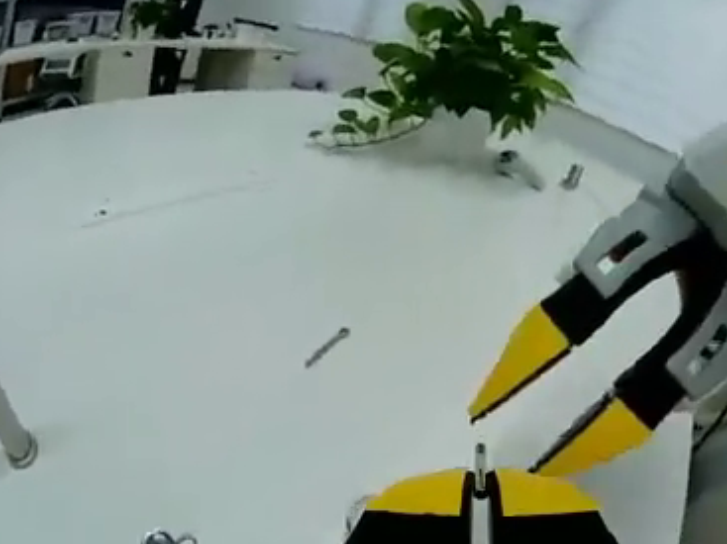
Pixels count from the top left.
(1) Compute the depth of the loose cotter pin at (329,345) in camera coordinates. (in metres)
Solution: roughly 0.309 m
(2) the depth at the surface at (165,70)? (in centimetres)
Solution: roughly 295.9 cm
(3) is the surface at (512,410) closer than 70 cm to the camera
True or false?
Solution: true
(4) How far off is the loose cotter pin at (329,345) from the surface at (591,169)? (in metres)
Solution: roughly 1.367 m
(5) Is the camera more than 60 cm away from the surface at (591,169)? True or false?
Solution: true
